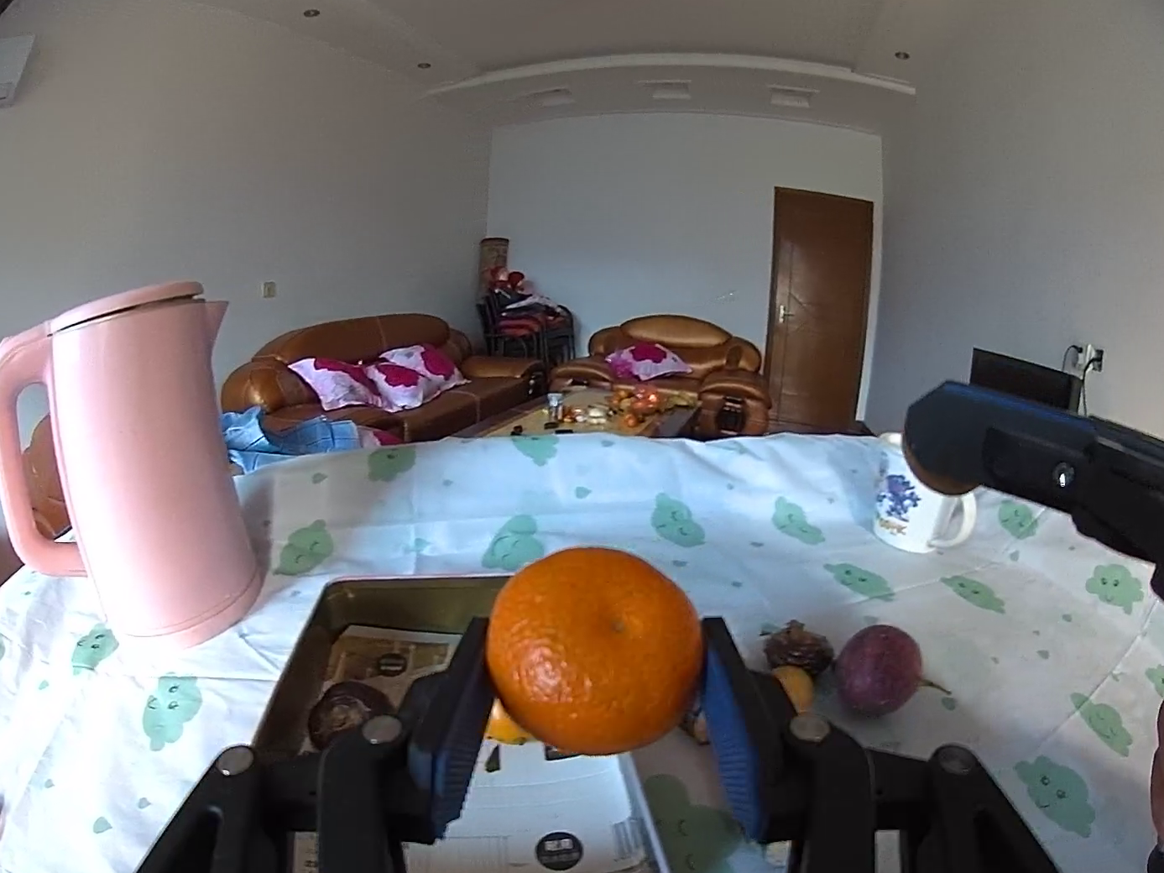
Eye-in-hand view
**Question:** Is the mug nearer to the camera than the orange at x=594, y=648, or the other way round?
**Answer:** the orange

**Question:** Can the hand, opened 3 cm, get around the orange at x=594, y=648? (yes/no)
**Answer:** no

